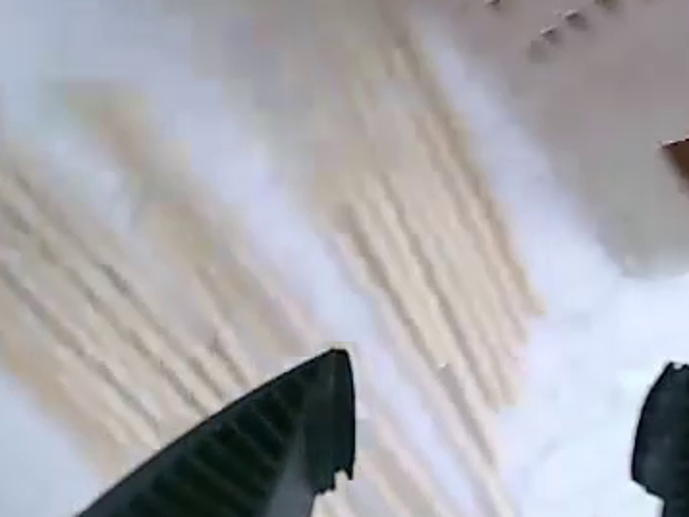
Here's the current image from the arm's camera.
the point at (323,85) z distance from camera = 281 millimetres
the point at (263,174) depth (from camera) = 275 millimetres
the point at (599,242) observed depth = 290 millimetres
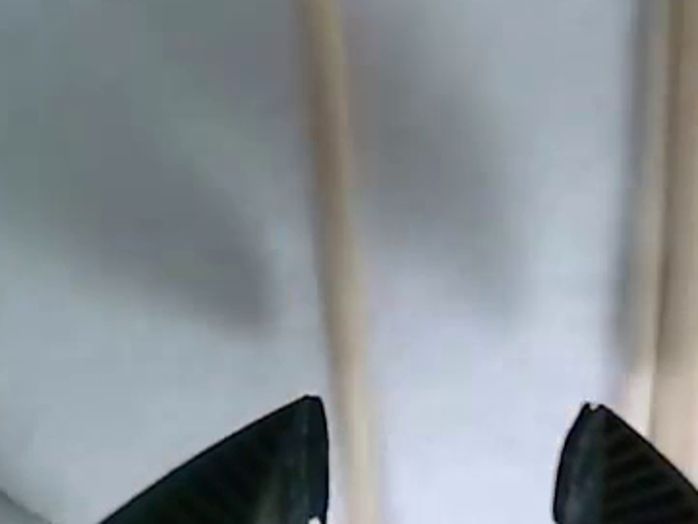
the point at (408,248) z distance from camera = 143 millimetres
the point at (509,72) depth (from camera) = 132 millimetres
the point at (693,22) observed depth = 131 millimetres
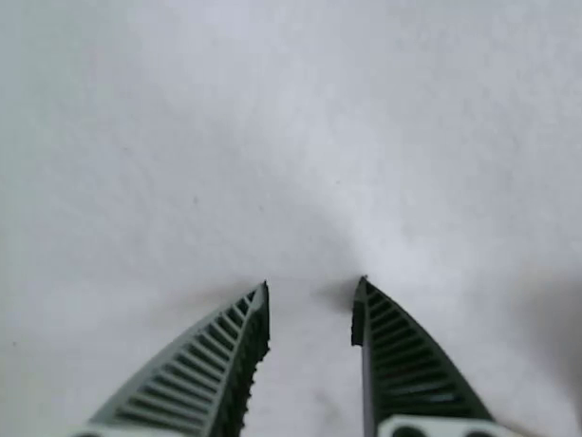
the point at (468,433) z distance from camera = 65 millimetres
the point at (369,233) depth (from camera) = 122 millimetres
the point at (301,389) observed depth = 131 millimetres
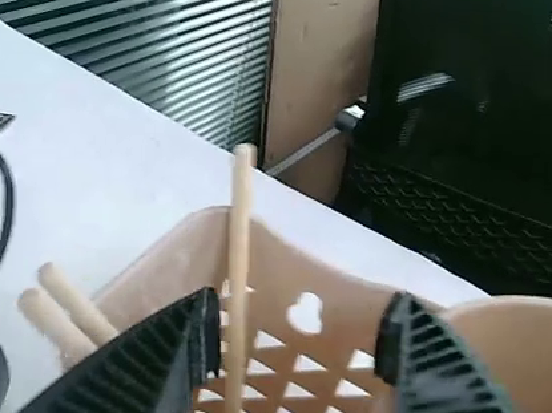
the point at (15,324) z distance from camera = 317 millimetres
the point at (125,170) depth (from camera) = 429 millimetres
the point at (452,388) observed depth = 97 millimetres
